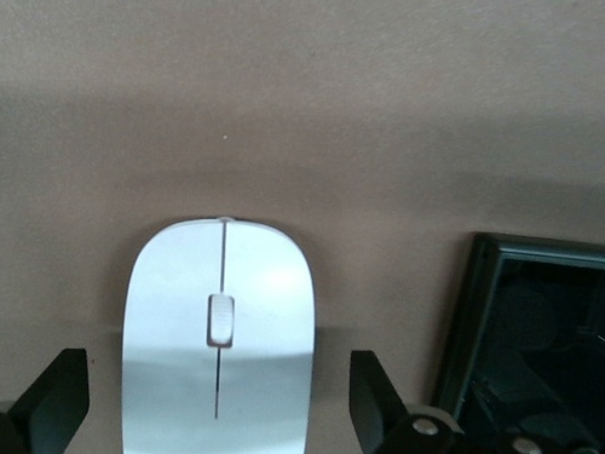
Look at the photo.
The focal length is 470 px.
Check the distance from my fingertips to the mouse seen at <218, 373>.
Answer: 36mm.
